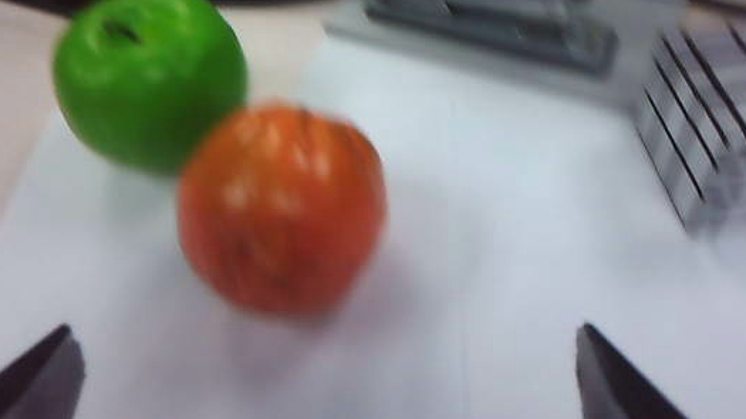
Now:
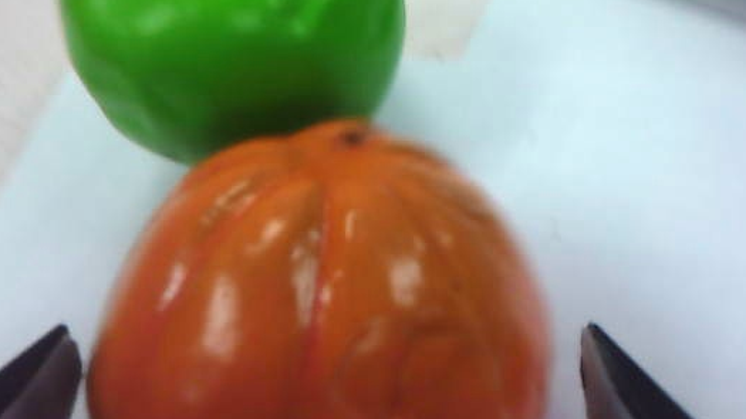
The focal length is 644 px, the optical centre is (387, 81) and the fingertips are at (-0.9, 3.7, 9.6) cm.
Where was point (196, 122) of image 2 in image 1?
[136, 131]
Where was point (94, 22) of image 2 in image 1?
[75, 81]
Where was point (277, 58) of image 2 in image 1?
[174, 89]
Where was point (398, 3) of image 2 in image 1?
[240, 60]
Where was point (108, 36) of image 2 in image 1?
[84, 87]
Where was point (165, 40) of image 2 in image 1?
[115, 85]
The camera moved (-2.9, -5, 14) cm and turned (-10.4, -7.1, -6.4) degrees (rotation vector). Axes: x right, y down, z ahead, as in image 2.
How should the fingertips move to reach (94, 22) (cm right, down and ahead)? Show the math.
Match in image 1: (75, 81)
Lens distortion: small
Without the rotation = (75, 81) rotated by (10.4, 7.1, 6.4) degrees = (171, -64)
Disparity in y = -64 - 22 = -86 px
Pixels from centre = -64 - 81 = -145 px
Depth = (focal length * move down - pixels from centre * move ahead) / disparity = (644 * (-5) - (-145) * 14) / (-86) = (-3220 - (-2030)) / (-86) = -1190 / (-86) = 13.8 cm
Right of the camera = (x - centre x) * depth / focal length = (94 - 387) * 13.8 / 644 = -6.3 cm
Down from the camera = (y - centre y) * depth / focal length = (22 - 81) * 13.8 / 644 = -1.3 cm
From the fingertips = (right, down, depth) - fingertips = (-6.3, -1.3, 13.8) - (-0.9, 3.7, 9.6) = (-5.4, -5.0, 4.2) cm
If I closed now, would that point be between the fingertips? no
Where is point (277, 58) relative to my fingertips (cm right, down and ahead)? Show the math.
Match in image 1: (174, 89)
Lens distortion: small
Without the rotation = (174, 89) rotated by (10.4, 7.1, 6.4) degrees = (264, -46)
Disparity in y = -46 - 58 = -104 px
Pixels from centre = -46 - 81 = -127 px
Depth = (focal length * move down - pixels from centre * move ahead) / disparity = (644 * (-5) - (-127) * 14) / (-104) = (-3220 - (-1778)) / (-104) = -1442 / (-104) = 13.9 cm
Right of the camera = (x - centre x) * depth / focal length = (277 - 387) * 13.9 / 644 = -2.4 cm
Down from the camera = (y - centre y) * depth / focal length = (58 - 81) * 13.9 / 644 = -0.5 cm
From the fingertips = (right, down, depth) - fingertips = (-2.4, -0.5, 13.9) - (-0.9, 3.7, 9.6) = (-1.5, -4.2, 4.3) cm
If I closed now, would that point be between the fingertips? no
